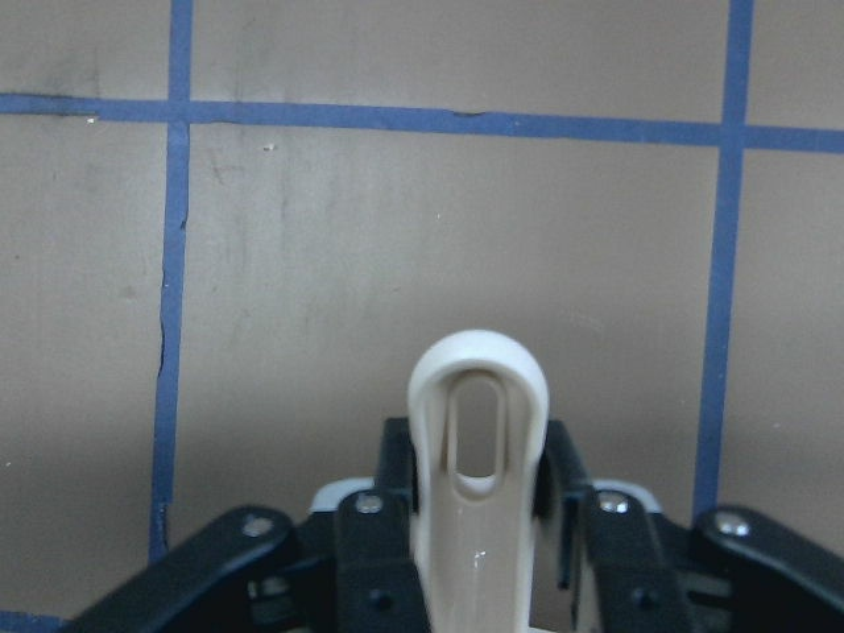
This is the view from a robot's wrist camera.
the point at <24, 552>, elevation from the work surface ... 0.0 centimetres
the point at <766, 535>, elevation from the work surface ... 15.9 centimetres
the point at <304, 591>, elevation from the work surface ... 16.3 centimetres
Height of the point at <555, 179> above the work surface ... 0.0 centimetres
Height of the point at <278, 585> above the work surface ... 16.6 centimetres
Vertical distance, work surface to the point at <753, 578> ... 16.3 centimetres
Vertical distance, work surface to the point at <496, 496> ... 11.0 centimetres
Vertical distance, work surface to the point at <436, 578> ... 10.3 centimetres
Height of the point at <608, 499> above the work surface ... 15.4 centimetres
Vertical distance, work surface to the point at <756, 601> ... 16.2 centimetres
